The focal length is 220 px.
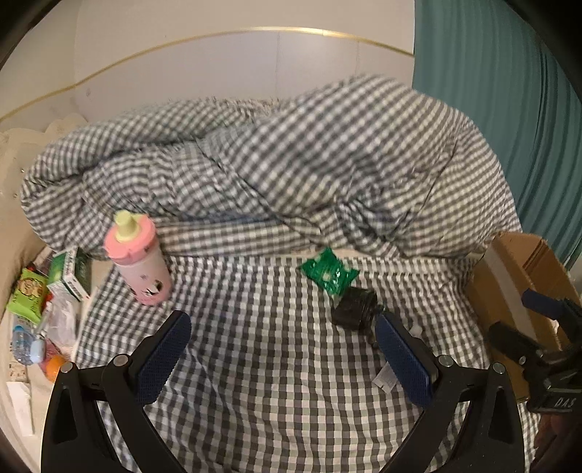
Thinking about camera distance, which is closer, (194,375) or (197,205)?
(194,375)

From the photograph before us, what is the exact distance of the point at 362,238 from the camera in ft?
1.321

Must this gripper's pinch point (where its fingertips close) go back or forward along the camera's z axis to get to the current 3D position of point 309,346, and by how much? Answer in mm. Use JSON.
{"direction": "forward", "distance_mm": 152}

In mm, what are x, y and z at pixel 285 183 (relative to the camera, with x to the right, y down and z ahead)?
(4, -98, 324)

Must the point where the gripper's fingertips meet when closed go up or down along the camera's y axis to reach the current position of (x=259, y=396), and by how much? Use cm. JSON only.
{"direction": "down", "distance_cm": 14.3}

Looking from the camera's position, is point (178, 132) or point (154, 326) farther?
point (178, 132)

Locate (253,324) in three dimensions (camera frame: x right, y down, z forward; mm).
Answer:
(-41, 108, 309)

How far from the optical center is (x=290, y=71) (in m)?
0.842

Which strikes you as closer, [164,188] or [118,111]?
[164,188]

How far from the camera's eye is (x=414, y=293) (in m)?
0.344

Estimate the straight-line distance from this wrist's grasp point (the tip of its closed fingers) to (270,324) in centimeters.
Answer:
19.4

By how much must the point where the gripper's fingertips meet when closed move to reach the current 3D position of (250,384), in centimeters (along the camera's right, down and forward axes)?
(-4.0, 13.2, 11.1)

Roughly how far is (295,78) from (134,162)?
931mm

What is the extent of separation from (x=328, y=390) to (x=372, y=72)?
50.62 inches

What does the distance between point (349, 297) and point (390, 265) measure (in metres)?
0.136

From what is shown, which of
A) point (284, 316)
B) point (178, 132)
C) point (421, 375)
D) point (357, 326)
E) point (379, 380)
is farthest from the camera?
point (178, 132)

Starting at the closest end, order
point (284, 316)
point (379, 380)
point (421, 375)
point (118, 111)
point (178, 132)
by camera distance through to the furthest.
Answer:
point (421, 375), point (379, 380), point (284, 316), point (178, 132), point (118, 111)

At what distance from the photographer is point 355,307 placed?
296 millimetres

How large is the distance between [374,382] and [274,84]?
3.907 ft

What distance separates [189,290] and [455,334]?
463 mm

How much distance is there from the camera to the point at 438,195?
0.330 metres

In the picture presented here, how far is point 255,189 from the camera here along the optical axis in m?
0.328

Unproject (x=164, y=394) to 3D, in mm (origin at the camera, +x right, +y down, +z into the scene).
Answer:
(-151, 187, 215)

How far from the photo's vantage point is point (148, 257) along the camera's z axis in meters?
0.275

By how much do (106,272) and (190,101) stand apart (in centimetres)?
41.0

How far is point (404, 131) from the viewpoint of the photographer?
0.943 feet

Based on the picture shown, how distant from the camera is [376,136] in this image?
287mm
